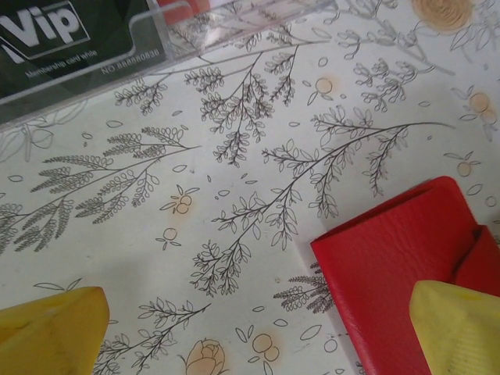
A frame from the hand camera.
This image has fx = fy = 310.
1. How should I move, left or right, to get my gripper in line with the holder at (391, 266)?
right
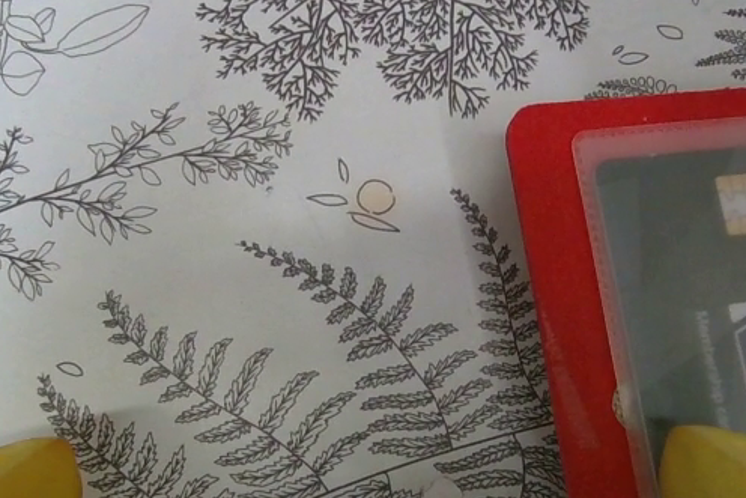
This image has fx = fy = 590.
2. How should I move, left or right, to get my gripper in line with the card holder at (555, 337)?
right
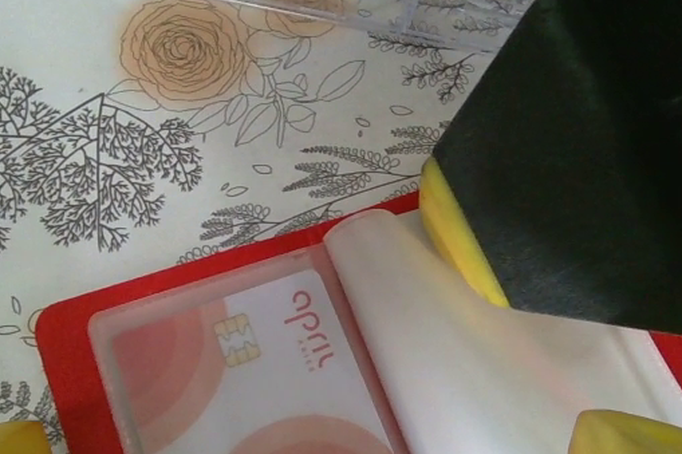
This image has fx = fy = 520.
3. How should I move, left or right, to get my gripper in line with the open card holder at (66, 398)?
left
